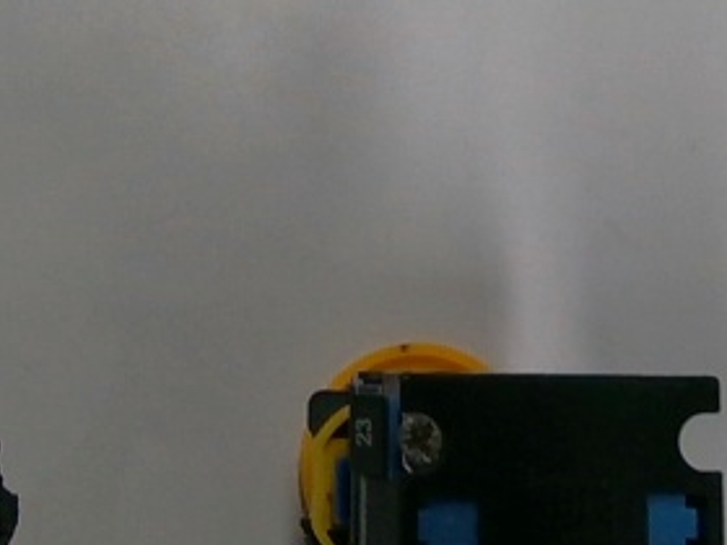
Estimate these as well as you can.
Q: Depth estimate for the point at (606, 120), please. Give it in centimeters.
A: 18.9
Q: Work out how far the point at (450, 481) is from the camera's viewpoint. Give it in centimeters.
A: 10.0
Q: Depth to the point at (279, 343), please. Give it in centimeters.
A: 17.5
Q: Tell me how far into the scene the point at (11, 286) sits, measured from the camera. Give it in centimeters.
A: 17.0
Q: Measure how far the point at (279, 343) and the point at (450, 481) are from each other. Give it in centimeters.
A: 7.9
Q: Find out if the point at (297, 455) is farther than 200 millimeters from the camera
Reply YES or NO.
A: NO
